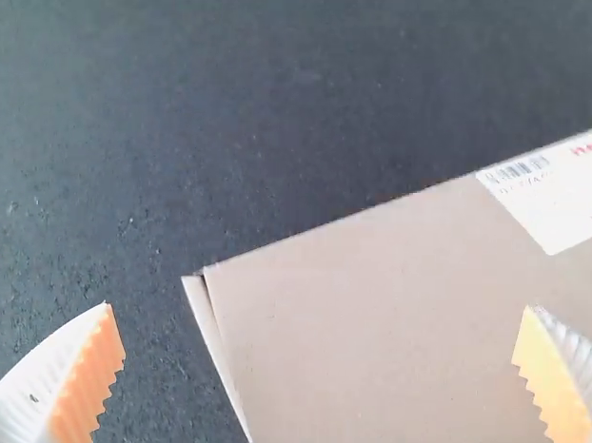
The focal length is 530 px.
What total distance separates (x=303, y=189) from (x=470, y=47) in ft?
0.449

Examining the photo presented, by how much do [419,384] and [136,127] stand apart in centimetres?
20.1

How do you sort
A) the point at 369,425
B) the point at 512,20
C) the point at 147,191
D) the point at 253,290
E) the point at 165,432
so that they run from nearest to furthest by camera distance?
the point at 369,425
the point at 253,290
the point at 165,432
the point at 147,191
the point at 512,20

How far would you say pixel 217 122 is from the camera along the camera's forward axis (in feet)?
0.881

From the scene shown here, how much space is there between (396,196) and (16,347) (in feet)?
0.713

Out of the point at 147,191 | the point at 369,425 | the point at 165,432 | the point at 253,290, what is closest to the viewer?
the point at 369,425

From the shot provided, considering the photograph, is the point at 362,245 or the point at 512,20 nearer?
the point at 362,245

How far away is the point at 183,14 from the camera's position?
290 mm

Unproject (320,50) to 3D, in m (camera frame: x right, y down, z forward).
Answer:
(0.013, -0.096, 0.281)

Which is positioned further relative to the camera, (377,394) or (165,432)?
(165,432)

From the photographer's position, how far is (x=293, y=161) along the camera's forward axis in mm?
263

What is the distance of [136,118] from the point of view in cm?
27.0

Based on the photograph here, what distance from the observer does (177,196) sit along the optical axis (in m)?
0.257

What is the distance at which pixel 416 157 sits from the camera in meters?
0.264

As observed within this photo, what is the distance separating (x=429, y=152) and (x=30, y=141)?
0.226m

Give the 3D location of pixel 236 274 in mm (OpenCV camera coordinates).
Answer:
(-18, 16, 159)

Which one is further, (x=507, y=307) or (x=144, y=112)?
(x=144, y=112)

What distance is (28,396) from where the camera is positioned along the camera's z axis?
8.9 centimetres

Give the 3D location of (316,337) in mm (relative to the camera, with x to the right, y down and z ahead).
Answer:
(6, 34, 149)

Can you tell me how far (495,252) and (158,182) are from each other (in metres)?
0.170

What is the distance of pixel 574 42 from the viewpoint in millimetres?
289

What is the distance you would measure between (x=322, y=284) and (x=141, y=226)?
0.129 meters

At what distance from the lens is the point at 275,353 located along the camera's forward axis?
147mm
